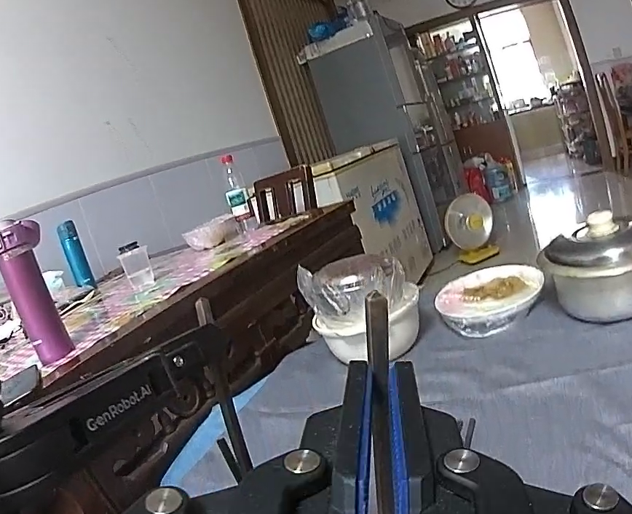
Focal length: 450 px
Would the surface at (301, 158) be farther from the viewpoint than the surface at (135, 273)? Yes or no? yes
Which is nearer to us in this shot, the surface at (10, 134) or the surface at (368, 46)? surface at (10, 134)
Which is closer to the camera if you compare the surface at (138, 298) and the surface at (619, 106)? surface at (138, 298)
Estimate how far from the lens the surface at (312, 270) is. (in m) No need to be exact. 1.0
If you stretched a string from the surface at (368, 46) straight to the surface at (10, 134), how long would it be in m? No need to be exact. 2.4
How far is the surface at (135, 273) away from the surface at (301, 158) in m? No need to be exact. 2.2
